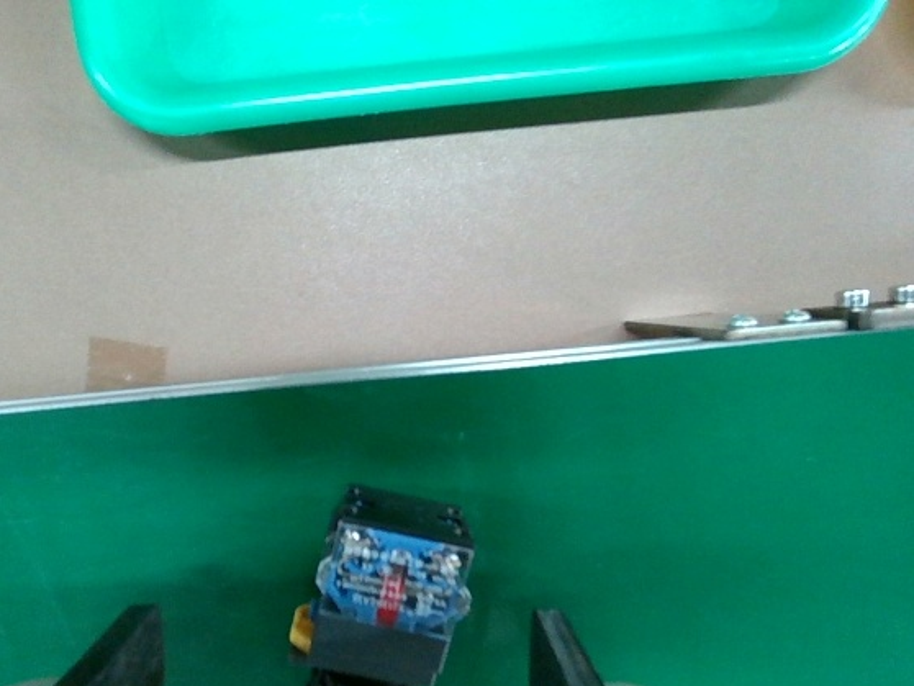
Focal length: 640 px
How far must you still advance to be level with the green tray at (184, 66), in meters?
Projected onto the approach axis, the distance from the fingertips to the green tray at (184, 66) comes to 0.072 meters.
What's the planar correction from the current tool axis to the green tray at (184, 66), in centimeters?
The in-plane displacement from the gripper axis to the green tray at (184, 66) amounts to 6.1 centimeters left and 16.6 centimeters up.
